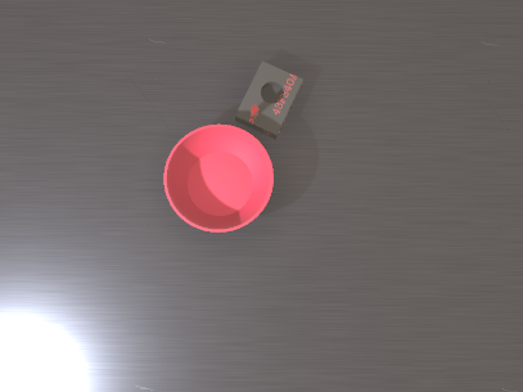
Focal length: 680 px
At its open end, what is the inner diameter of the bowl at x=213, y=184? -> About 99 millimeters.
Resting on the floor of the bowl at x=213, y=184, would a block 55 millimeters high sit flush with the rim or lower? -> No.
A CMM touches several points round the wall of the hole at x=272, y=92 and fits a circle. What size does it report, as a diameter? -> About 23 millimeters.
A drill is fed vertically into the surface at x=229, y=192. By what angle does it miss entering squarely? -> About 0°.
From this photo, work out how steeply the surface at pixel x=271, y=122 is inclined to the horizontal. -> About 1°.
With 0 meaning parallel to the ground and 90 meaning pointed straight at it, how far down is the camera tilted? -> About 81°.
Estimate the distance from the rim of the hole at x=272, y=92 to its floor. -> About 12 millimeters.
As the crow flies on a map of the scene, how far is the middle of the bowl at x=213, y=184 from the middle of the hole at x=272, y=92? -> About 104 millimeters.
